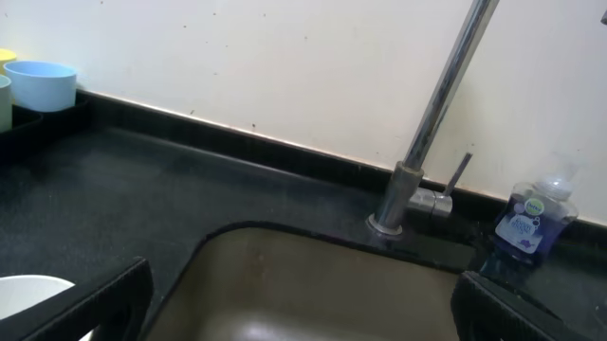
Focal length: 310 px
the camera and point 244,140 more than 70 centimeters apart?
Nope.
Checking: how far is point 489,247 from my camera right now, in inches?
17.7 inches.
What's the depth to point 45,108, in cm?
41.5 centimeters.
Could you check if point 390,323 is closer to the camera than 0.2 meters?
Nope.
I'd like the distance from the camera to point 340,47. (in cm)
42.7 centimeters.
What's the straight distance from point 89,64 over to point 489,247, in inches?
25.9 inches.
